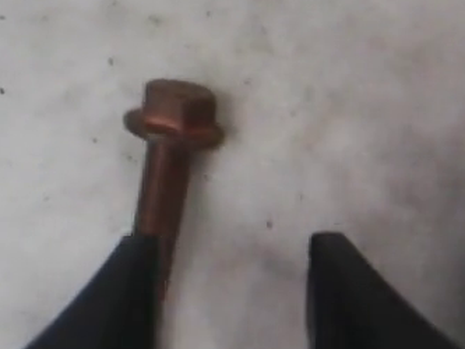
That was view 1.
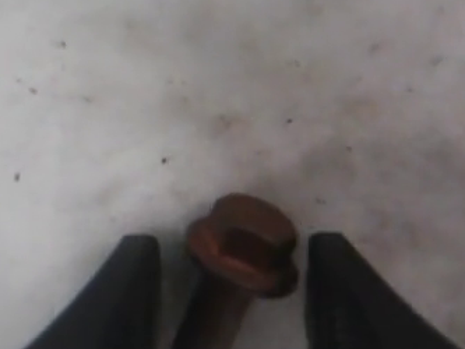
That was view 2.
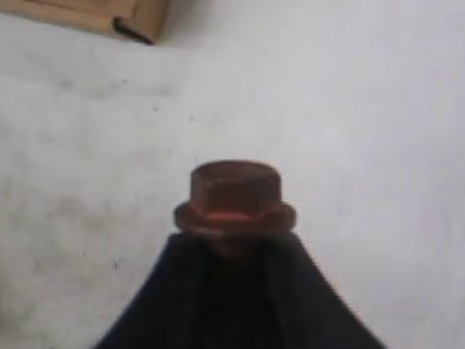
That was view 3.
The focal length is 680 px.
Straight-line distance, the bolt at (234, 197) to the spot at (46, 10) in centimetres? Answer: roughly 20.7 cm
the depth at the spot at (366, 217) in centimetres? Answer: roughly 28.0 cm
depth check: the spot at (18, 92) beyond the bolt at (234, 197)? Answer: yes
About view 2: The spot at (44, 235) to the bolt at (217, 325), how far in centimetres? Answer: roughly 3.4 cm
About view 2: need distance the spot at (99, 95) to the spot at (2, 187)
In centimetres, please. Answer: roughly 2.4 cm
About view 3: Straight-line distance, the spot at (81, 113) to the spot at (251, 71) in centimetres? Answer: roughly 8.4 cm
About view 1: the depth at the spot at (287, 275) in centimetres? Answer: roughly 14.8 cm
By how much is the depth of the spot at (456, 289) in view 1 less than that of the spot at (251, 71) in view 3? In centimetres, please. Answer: 15.5 cm
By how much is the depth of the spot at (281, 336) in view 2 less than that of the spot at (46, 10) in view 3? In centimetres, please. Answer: 15.0 cm
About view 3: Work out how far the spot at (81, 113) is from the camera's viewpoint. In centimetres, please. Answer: roughly 32.0 cm
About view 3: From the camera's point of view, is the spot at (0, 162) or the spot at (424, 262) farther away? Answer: the spot at (0, 162)
